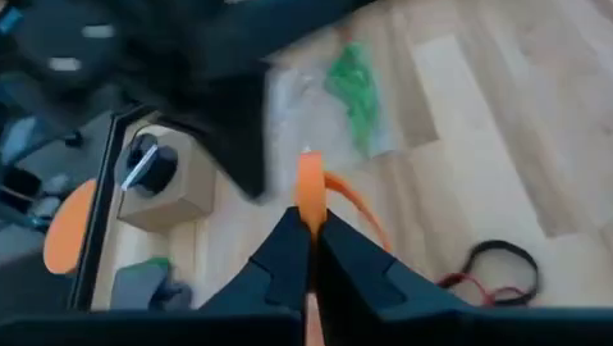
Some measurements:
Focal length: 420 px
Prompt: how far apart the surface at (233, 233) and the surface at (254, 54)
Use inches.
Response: 12.7 in

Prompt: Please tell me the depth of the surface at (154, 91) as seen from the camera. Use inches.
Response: 7.8 in

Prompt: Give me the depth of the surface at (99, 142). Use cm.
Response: 229.5 cm

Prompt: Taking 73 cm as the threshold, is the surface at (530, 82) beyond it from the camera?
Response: no

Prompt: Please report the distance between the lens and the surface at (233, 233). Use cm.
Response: 44.6 cm

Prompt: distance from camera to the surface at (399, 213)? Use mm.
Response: 367 mm

